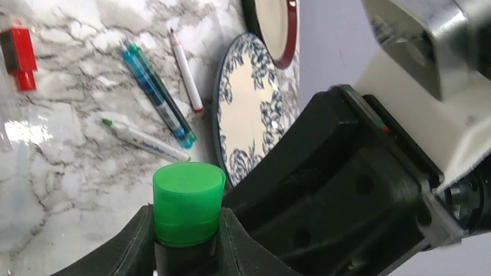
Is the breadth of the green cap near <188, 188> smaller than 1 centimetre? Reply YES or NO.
NO
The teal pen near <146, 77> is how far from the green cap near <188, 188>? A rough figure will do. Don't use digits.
nineteen centimetres
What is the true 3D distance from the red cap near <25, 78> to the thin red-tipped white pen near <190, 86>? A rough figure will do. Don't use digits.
eighteen centimetres
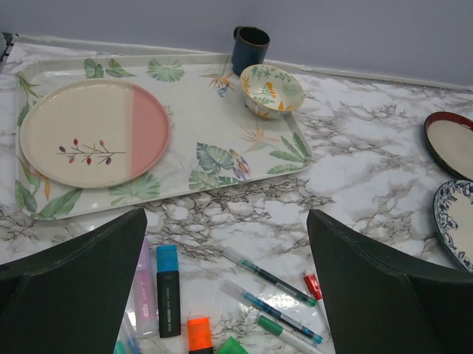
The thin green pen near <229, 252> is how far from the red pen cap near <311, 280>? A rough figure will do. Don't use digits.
twelve centimetres
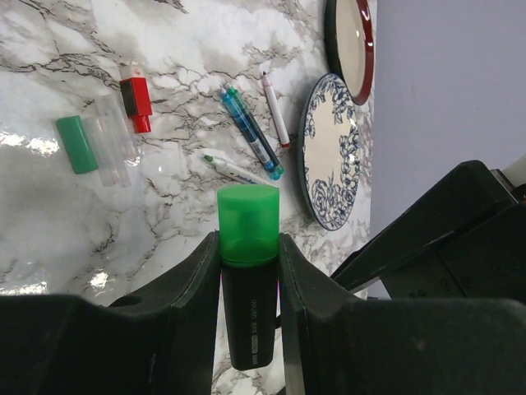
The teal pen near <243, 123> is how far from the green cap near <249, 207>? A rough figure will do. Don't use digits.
nineteen centimetres
